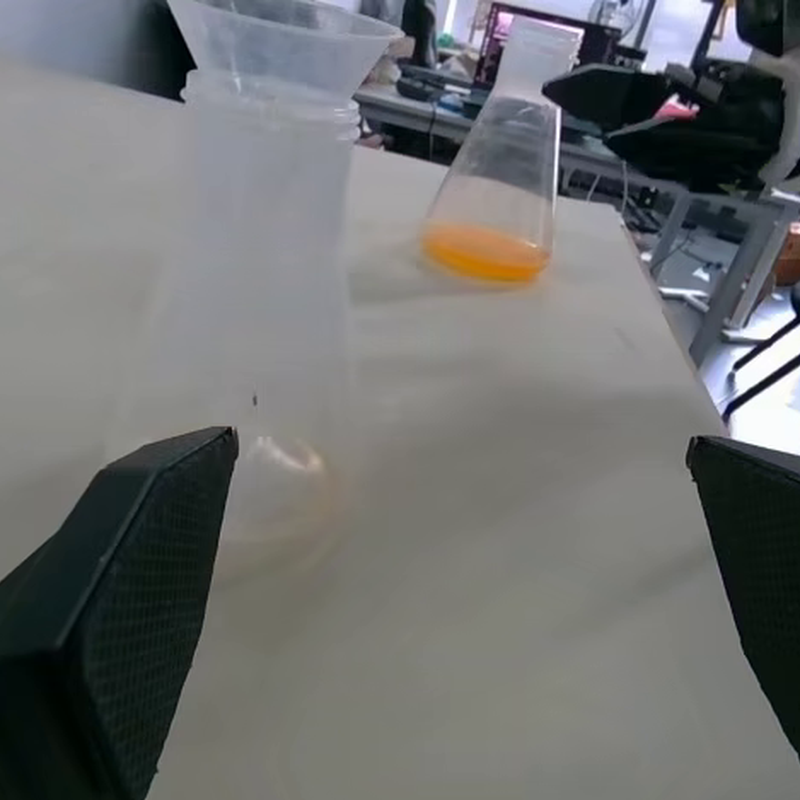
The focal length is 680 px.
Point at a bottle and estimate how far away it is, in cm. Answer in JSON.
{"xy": [490, 220], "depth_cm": 46.0}
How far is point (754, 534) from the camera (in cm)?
8.3
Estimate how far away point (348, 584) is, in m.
0.213
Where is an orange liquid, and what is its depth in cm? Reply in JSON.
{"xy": [475, 251], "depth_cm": 47.7}
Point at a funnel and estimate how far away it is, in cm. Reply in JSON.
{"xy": [323, 63], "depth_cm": 14.3}
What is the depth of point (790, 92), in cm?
34.5
